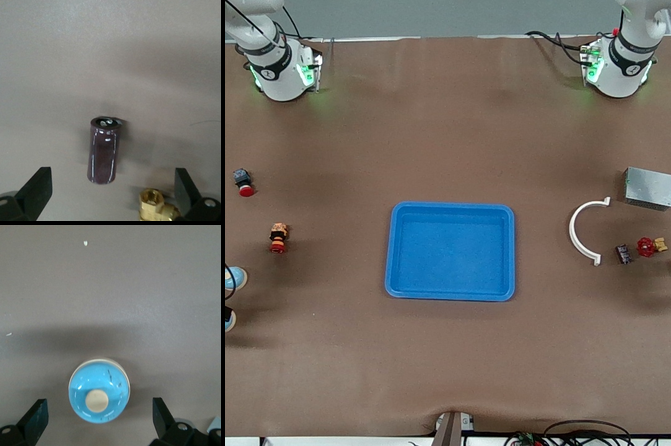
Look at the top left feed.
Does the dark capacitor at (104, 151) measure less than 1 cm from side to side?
No.

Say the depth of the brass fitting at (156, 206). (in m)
0.208 m.

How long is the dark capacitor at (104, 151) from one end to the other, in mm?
66 mm.

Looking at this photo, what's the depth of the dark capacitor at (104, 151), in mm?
194 mm.

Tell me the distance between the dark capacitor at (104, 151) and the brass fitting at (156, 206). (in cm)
7.9 cm.

